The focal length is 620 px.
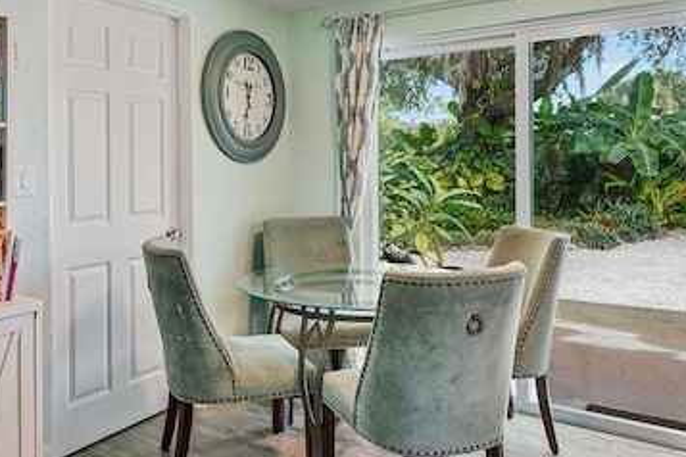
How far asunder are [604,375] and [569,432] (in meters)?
0.35

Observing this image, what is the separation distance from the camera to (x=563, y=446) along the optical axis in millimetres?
3063

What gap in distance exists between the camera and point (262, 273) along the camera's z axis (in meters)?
3.11

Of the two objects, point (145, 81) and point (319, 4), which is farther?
point (319, 4)

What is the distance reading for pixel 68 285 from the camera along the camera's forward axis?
2.71m

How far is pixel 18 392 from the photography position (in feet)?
6.38

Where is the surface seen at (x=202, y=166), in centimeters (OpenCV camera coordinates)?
(-77, -34, 333)

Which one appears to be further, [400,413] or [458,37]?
[458,37]

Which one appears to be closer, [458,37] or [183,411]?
[183,411]

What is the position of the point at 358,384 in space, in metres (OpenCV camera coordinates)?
(0.04, 0.53, 2.22)

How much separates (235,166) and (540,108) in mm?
1684

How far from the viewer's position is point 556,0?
3150mm

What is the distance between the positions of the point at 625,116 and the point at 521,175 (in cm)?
55

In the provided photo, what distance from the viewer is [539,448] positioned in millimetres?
3033

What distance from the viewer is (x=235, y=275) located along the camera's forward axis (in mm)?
3635

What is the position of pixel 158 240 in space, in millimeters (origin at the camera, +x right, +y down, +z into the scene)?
(-967, 63, 3176)

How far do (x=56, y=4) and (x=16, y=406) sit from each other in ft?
5.46

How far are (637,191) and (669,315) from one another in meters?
0.60

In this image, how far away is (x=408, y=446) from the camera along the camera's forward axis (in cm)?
207

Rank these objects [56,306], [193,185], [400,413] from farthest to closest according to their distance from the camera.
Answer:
1. [193,185]
2. [56,306]
3. [400,413]

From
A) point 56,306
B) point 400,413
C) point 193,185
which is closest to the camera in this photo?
point 400,413

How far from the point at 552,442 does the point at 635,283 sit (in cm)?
88

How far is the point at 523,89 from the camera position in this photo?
3.34m
